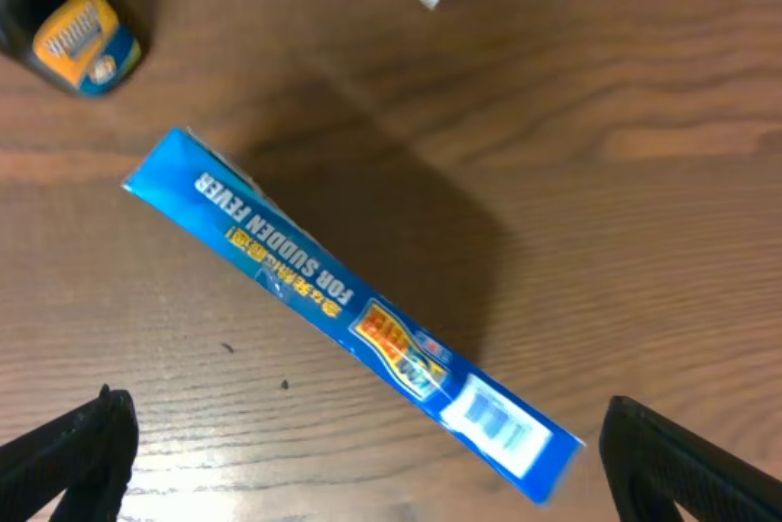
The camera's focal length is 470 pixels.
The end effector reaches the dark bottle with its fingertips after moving 12.2 centimeters left, 7.5 centimeters up and 13.3 centimeters forward.
